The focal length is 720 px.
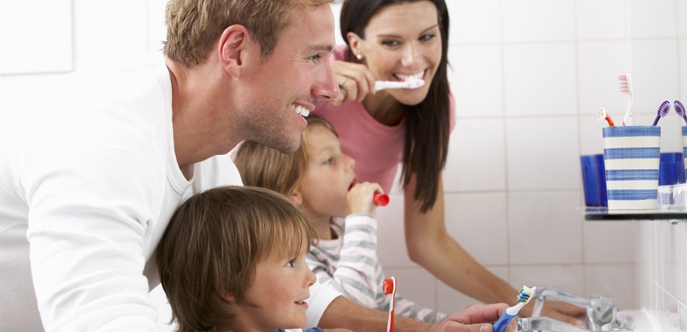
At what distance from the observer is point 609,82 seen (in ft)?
6.81

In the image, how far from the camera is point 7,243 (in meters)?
1.07

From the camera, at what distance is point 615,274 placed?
213 cm

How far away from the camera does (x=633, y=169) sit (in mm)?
1015

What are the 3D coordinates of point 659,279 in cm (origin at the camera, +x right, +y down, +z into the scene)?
(65, 23, 147)

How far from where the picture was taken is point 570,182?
213cm

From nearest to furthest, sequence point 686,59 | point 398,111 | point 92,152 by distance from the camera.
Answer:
point 92,152 → point 686,59 → point 398,111

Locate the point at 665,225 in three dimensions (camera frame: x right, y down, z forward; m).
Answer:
(0.59, 0.11, 1.32)

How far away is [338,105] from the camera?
5.72 ft

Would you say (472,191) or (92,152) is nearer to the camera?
(92,152)

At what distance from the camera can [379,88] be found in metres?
1.77

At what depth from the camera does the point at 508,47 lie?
2.12 m

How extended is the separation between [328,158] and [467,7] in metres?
0.73

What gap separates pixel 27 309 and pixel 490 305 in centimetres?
71

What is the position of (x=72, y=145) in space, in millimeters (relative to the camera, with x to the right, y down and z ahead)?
(-333, -25, 881)

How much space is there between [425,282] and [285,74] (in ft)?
3.98

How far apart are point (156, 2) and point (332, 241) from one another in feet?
3.29

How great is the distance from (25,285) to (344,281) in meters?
0.63

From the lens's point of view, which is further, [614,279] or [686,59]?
[614,279]

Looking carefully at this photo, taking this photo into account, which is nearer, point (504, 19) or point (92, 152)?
point (92, 152)

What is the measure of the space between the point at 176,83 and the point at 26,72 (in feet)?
4.21

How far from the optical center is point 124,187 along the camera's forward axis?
34.3 inches

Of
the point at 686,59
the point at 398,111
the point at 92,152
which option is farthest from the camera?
the point at 398,111
